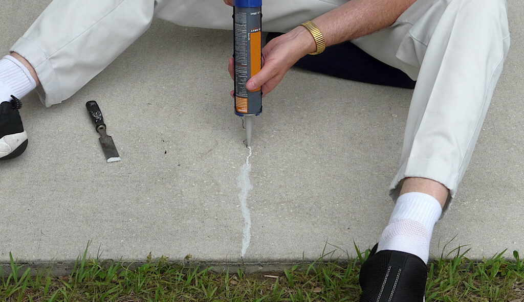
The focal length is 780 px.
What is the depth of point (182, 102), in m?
1.892
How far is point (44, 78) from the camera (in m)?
1.740
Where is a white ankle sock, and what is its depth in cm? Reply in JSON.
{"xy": [411, 225], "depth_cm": 138.3}
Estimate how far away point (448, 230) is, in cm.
162.7
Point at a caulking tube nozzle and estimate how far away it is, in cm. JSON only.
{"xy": [247, 129], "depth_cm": 174.2}
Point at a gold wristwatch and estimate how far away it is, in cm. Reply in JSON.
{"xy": [315, 37], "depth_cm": 167.5}
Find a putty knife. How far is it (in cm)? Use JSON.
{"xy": [102, 132], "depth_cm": 178.6}
